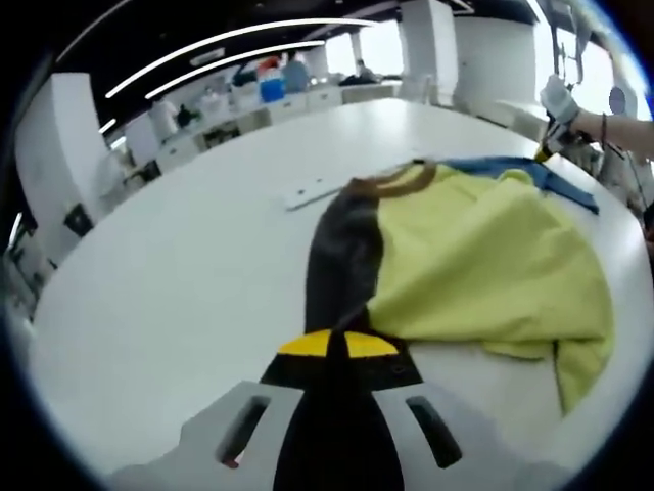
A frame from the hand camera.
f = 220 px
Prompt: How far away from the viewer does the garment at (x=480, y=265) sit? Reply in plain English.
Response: The garment at (x=480, y=265) appears at a camera distance of 12.6 cm.

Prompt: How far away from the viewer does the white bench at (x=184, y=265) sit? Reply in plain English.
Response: The white bench at (x=184, y=265) appears at a camera distance of 21.5 cm.

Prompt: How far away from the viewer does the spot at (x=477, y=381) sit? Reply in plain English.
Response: The spot at (x=477, y=381) appears at a camera distance of 9.6 cm.

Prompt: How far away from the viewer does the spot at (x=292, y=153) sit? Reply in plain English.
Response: The spot at (x=292, y=153) appears at a camera distance of 40.8 cm.

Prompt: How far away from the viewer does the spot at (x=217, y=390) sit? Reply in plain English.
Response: The spot at (x=217, y=390) appears at a camera distance of 11.3 cm.

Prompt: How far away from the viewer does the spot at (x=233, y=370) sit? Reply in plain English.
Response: The spot at (x=233, y=370) appears at a camera distance of 12.6 cm.

